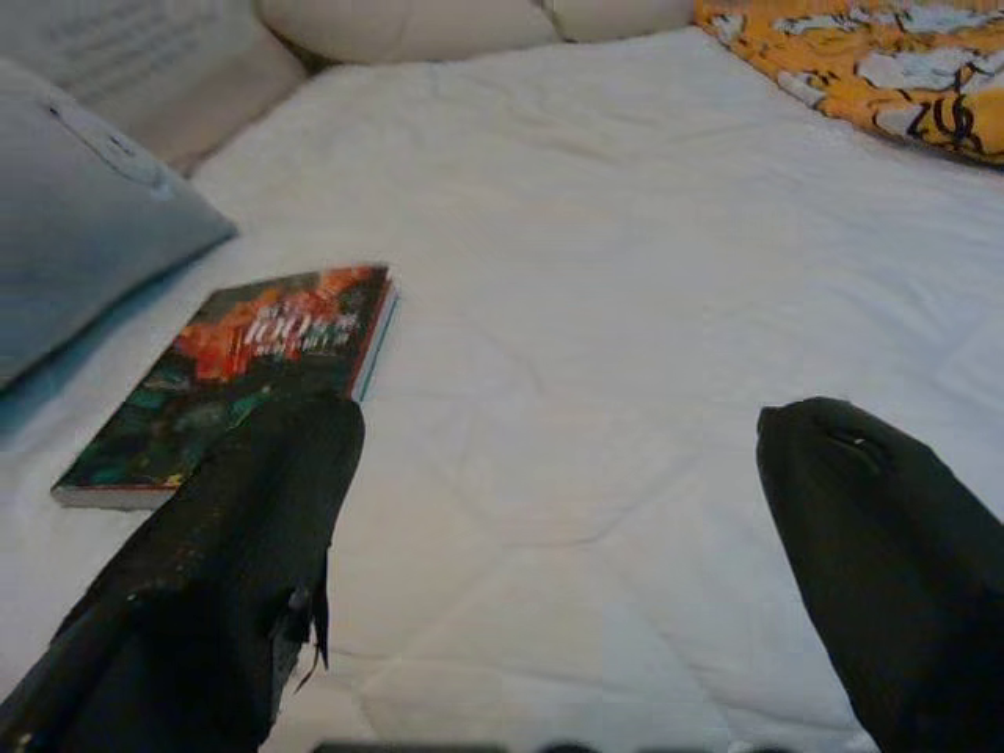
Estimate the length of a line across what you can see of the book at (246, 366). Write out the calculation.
True size ~ 21.7 cm
Endpoints: (78, 456), (394, 288)
Size in pixels = sqrt((394 - 78)**2 + (456 - 288)**2) = 358 px
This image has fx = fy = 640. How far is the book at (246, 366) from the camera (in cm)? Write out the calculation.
Depth = focal length * true size / size in pixels = 640 * 21.7 / 358 = 38.8 cm
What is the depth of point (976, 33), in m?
0.86
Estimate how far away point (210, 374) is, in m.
0.40
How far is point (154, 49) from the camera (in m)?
0.80
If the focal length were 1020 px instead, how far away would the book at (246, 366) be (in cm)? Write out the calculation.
Depth = focal length * true size / size in pixels = 1020 * 21.7 / 358 = 61.8 cm
